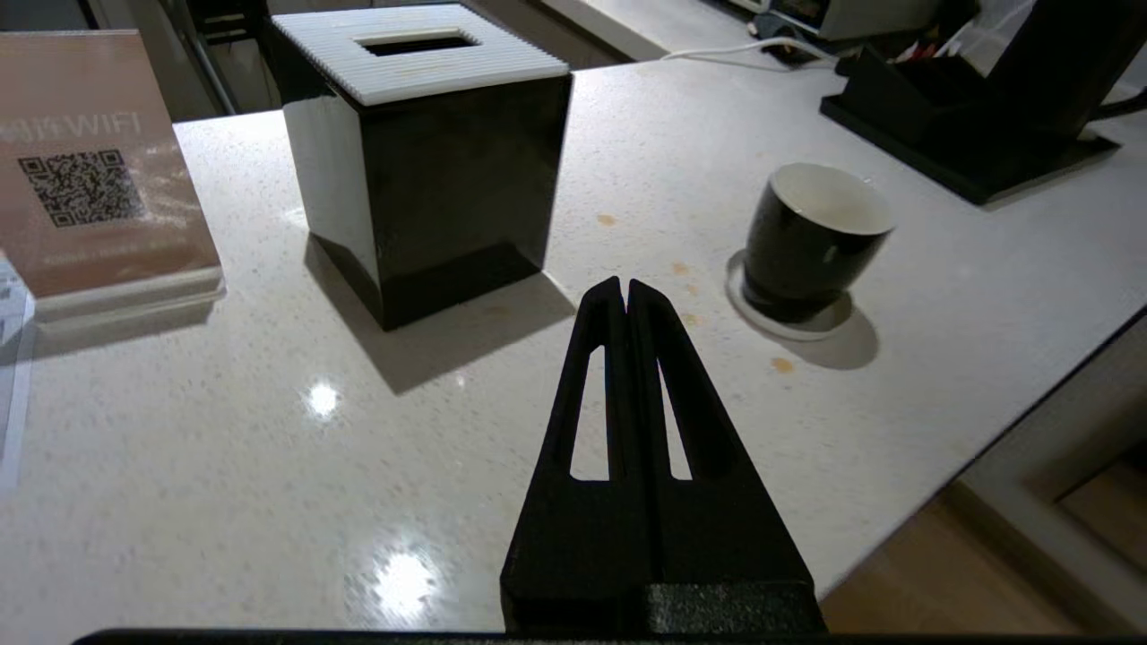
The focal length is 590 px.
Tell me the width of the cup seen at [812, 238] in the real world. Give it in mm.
I'd say 84 mm.
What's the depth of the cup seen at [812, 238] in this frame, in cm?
That's 38.7 cm.
